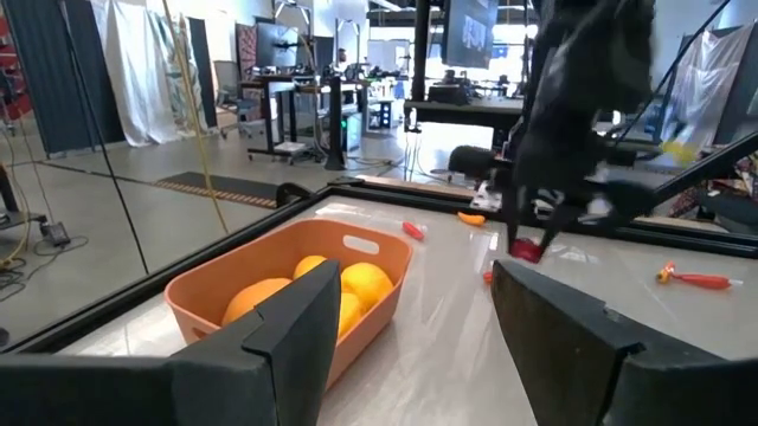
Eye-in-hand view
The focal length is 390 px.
What is the projected distance from the fingertips to the berry at (528, 247) along the approach direction (centimeters)? Format: JSON
Answer:
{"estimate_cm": 26.9}
Does the berry at (528, 247) lie on the left-hand or right-hand side of the gripper? Format: JSON
Answer:
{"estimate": "right"}
